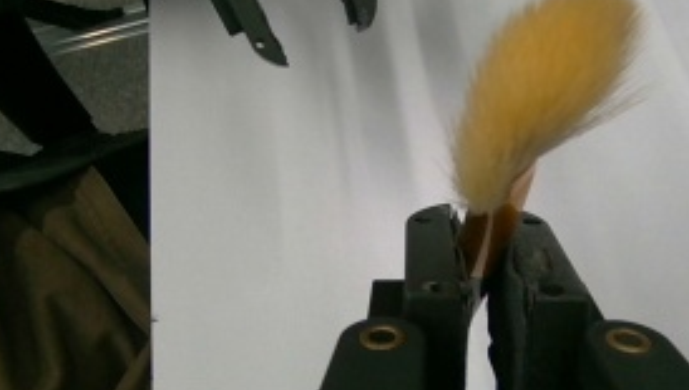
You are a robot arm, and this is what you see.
dist the surface at column 416, row 74 to the surface at column 597, row 356?
231 mm
Is the surface at column 418, row 358 further back in the scene than the surface at column 119, row 109? (Y/N)
N
So how far away from us is the surface at column 443, row 318 in this picture?
74 mm
Please give distance of the surface at column 396, row 340 from the surface at column 413, row 147.
199 mm
